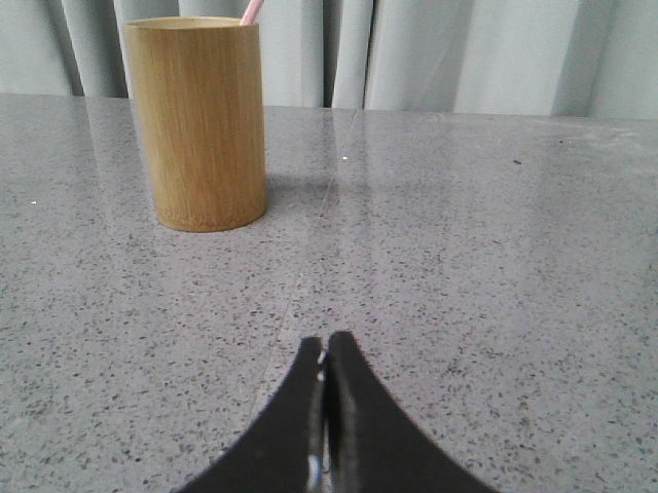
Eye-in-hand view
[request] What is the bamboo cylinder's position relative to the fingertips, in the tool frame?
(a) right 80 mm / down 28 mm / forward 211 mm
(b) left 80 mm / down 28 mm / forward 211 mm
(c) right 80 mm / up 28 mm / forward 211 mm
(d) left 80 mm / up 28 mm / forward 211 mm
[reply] (d) left 80 mm / up 28 mm / forward 211 mm
